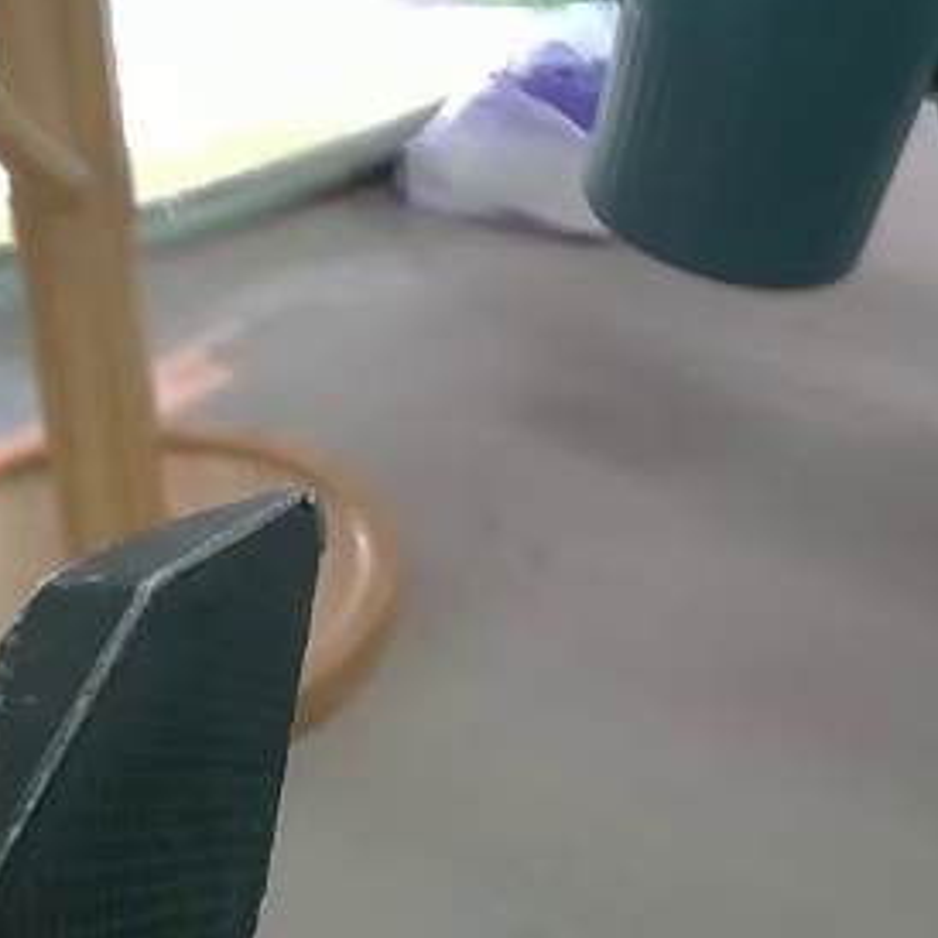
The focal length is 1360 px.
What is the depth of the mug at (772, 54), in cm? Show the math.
Real size ≈ 7.9 cm
Endpoints: (625, 5), (917, 103)
Apparent size = √((917 - 625)² + (103 - 5)²) = 308 px
Distance = focal length · real size / apparent size = 1360 · 7.9 / 308 = 34.9 cm
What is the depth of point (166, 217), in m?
0.47
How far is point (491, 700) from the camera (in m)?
0.29
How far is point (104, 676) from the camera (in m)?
0.07
